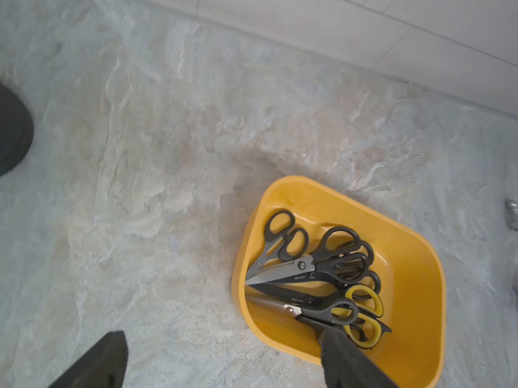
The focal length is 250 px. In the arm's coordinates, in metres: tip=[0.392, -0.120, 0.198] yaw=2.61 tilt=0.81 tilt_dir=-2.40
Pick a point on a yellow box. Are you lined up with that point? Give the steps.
Yellow box: pixel (408, 354)
Spot straight below the gripper: (178, 300)
Gap right in the image ≈ 0.260 m
Gap up in the image ≈ -0.059 m
Image right, in the arm's axes = (cos(yaw), sin(yaw)) = (cos(2.61), sin(2.61)) = (-0.862, 0.507)
Image up, in the arm's axes = (-sin(yaw), cos(yaw)) = (-0.507, -0.862)
Move = gap right * image right + gap up * image up = 0.260 * (-0.862, 0.507) + (-0.059) * (-0.507, -0.862) = (-0.194, 0.183) m
Target = tip + move = (0.392, -0.120) + (-0.194, 0.183) = (0.198, 0.063) m
Length of the move = sqrt((-0.194)^2 + 0.183^2) = 0.267 m
Lined up (within 0.02 m)? 0.267 >= 0.02, so no
